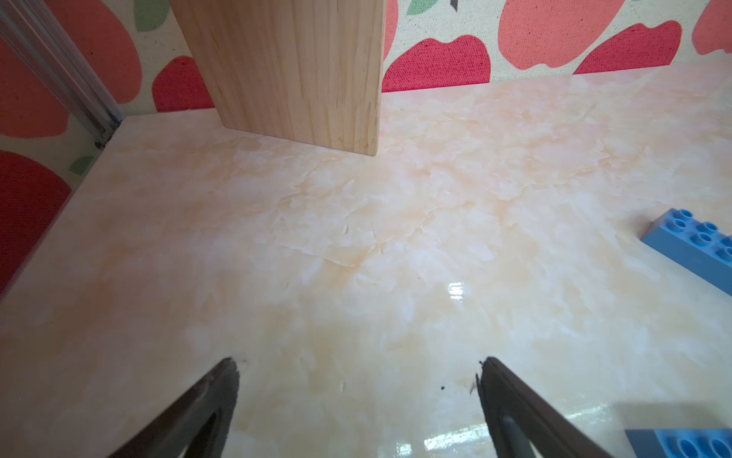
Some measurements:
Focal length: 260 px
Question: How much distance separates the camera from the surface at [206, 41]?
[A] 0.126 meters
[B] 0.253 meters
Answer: B

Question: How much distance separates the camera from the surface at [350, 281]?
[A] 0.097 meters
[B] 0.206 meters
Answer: B

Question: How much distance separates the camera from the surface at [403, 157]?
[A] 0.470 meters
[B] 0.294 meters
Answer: B

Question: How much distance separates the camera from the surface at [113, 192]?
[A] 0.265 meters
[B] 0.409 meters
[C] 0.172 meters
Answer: A

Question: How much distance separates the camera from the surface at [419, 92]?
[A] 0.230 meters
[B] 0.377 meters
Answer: B

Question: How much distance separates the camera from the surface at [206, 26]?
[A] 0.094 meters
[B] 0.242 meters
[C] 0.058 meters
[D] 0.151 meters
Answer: B

